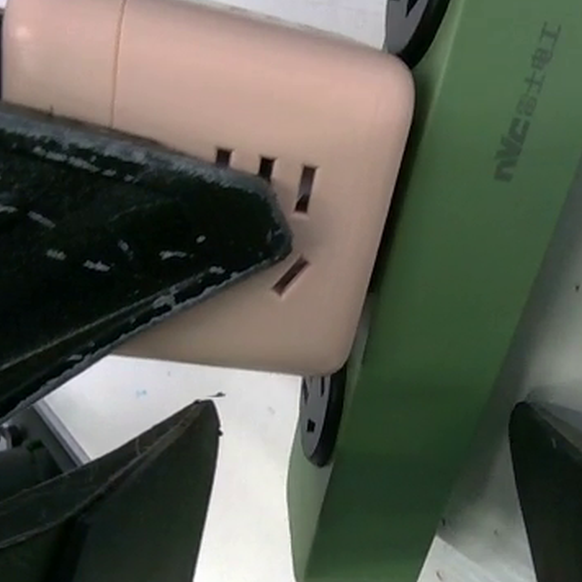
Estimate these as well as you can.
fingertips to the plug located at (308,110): 76 millimeters
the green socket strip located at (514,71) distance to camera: 100 millimeters
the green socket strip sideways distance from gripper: right: 24 millimeters
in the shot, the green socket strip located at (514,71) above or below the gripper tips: above
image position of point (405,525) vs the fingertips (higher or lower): lower
